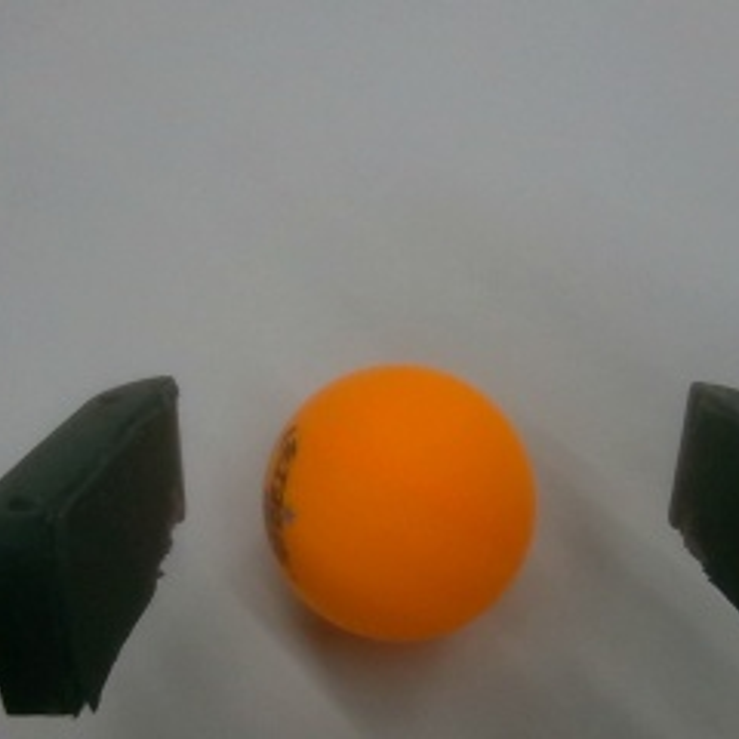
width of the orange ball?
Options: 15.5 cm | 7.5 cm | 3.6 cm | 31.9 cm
3.6 cm
